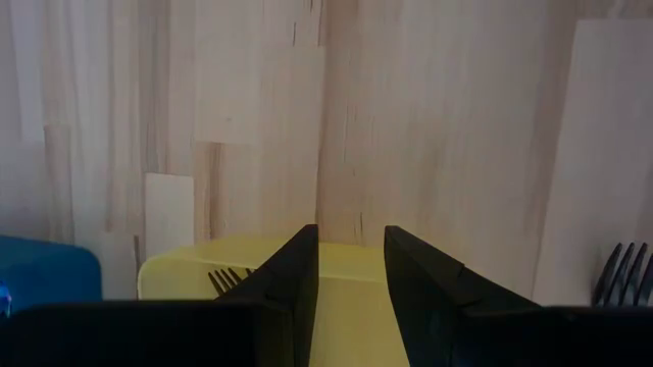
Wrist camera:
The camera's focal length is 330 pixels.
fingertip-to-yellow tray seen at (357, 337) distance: 14.8 centimeters
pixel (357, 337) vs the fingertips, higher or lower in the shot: lower
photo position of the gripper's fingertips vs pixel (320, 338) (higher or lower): higher
